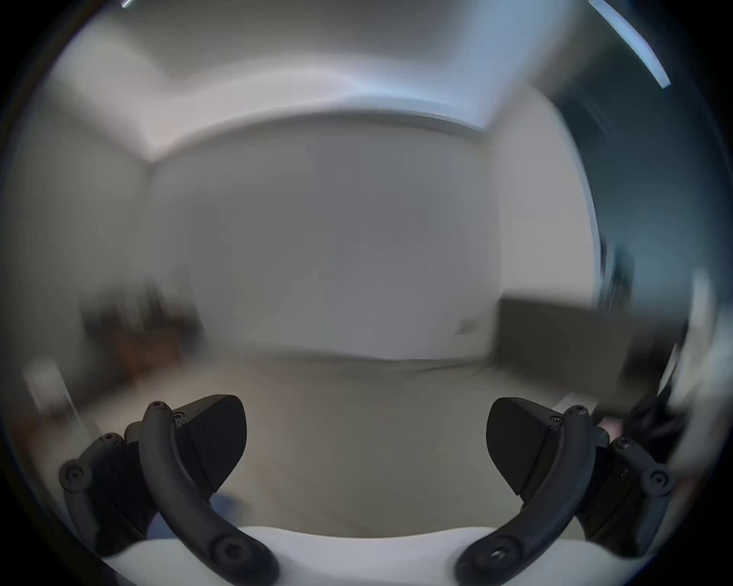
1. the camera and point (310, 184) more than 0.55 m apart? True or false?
True.
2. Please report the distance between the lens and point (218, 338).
About 1.14 m.
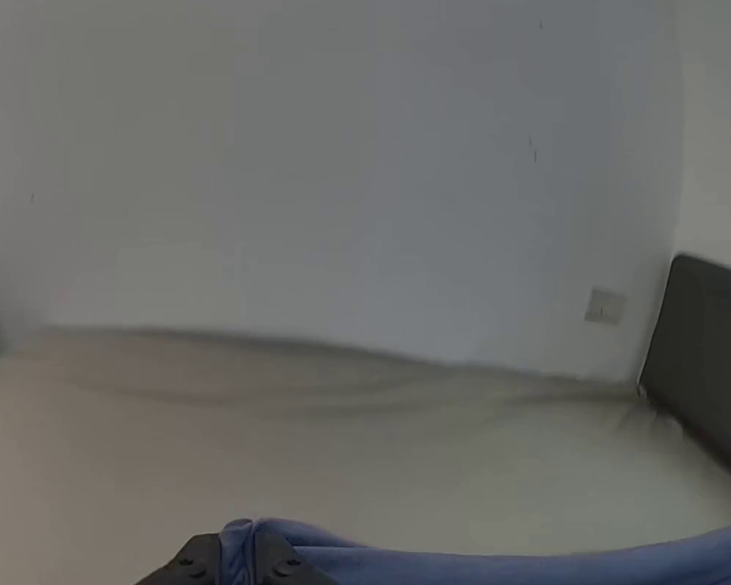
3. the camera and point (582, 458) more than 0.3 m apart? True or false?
True.
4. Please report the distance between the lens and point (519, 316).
About 1.24 m.
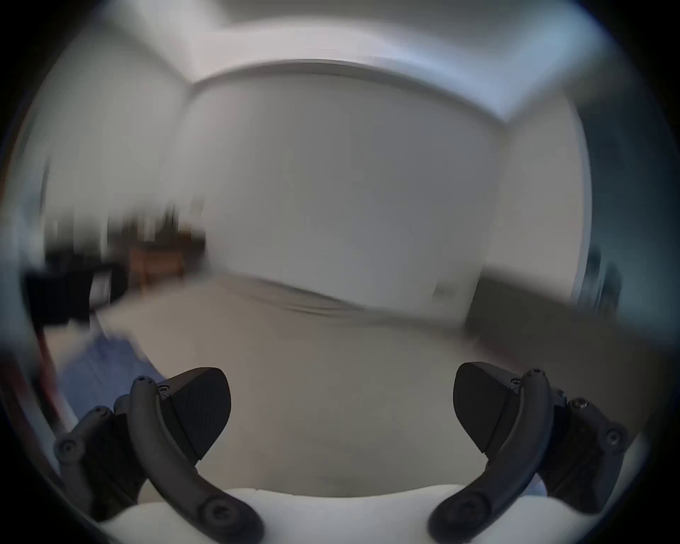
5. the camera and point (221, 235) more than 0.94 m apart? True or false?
True.
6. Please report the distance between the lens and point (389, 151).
About 1.23 m.
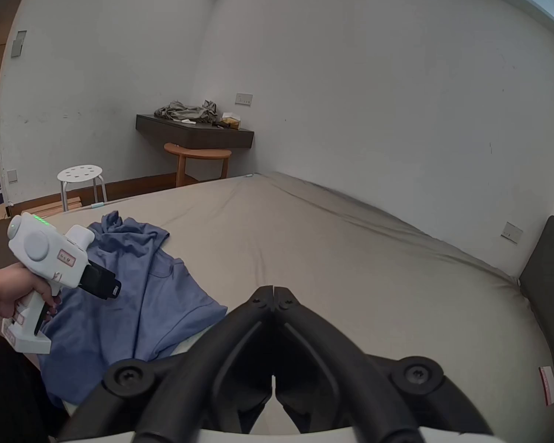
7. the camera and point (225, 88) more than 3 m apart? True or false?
False.
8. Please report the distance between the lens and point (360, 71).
About 1.02 m.
